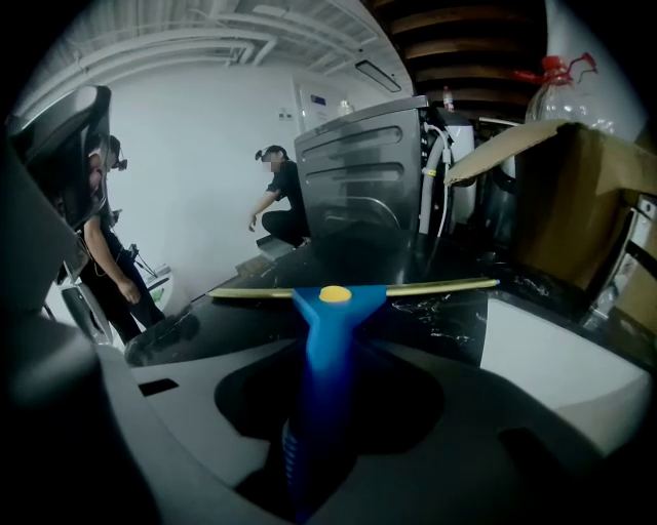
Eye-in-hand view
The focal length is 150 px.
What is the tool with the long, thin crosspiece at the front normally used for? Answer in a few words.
Wiping water off flat surfaces
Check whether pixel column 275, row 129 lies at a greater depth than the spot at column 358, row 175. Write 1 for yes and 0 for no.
1
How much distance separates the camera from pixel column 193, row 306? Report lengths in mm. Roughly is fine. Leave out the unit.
1298
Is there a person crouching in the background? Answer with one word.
Yes
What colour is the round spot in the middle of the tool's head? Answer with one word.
Yellow
